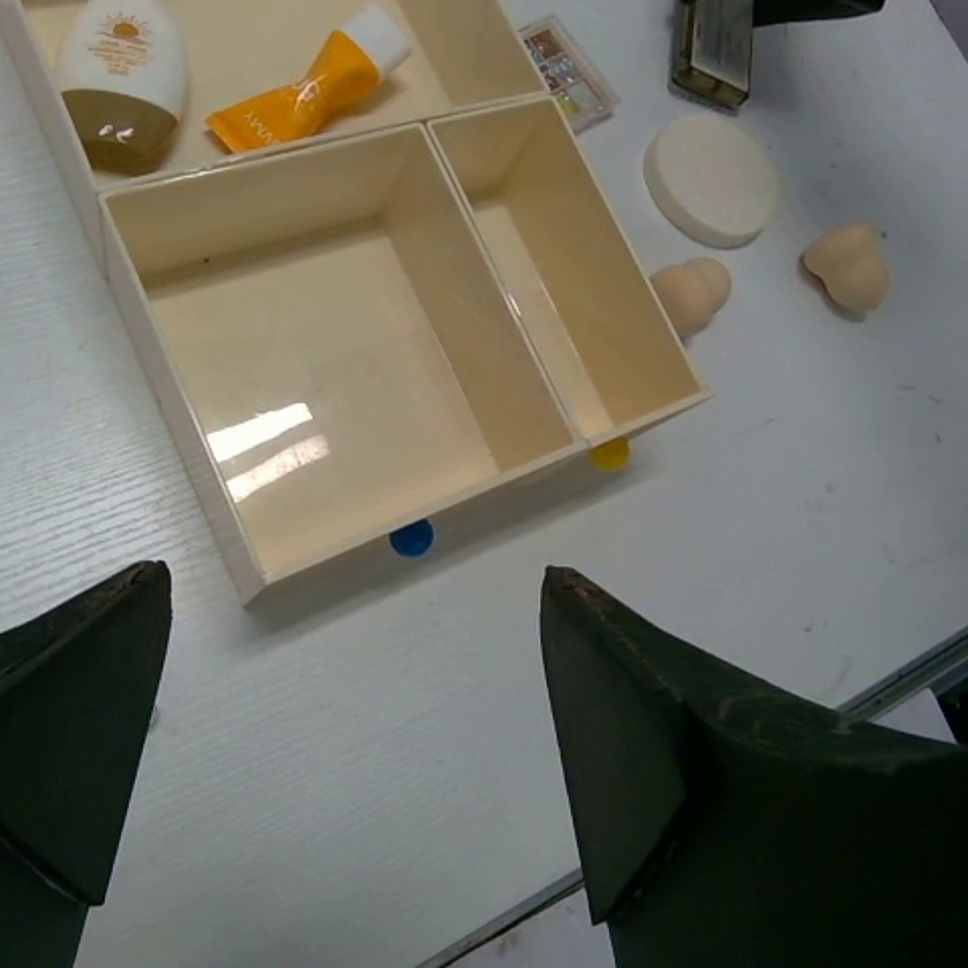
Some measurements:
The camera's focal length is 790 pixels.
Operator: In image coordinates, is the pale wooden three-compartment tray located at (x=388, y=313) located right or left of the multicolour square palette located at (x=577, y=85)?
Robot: left
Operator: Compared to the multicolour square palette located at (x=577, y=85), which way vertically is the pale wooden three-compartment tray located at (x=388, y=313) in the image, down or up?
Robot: down
